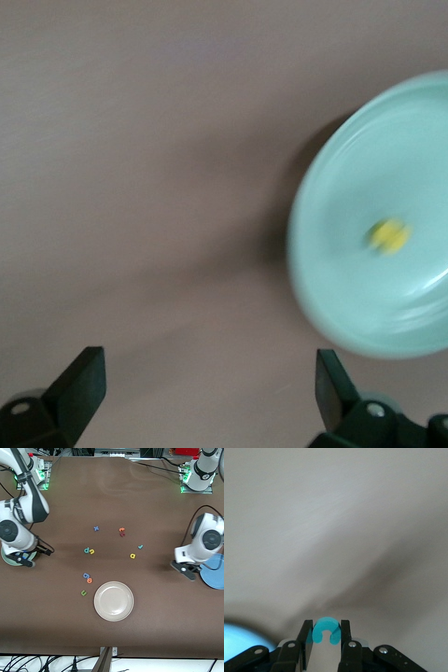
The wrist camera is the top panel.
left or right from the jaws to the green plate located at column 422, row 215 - Right.
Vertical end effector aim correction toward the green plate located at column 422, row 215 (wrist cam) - Up.
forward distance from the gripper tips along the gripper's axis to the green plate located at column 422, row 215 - 0.108 meters.
